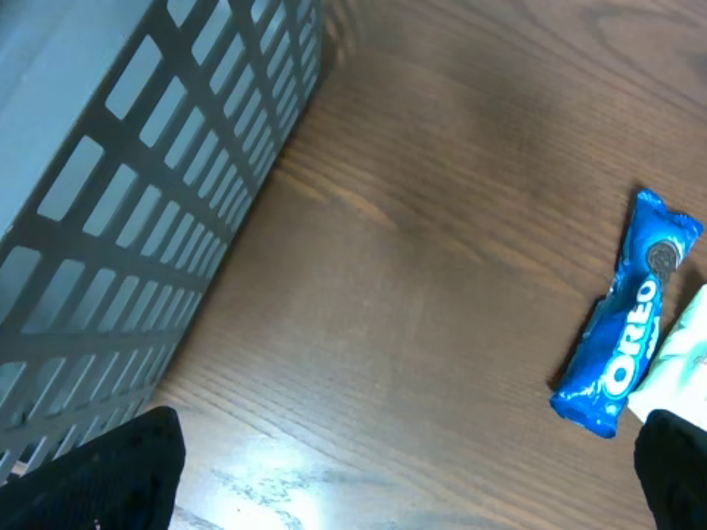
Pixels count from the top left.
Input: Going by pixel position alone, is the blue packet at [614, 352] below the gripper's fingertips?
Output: no
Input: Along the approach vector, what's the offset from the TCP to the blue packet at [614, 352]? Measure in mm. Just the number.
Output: 208
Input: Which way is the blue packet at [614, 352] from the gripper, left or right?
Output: right
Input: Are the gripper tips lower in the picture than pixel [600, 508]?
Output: no
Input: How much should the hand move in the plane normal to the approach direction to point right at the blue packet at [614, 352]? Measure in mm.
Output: right by 149; down by 134
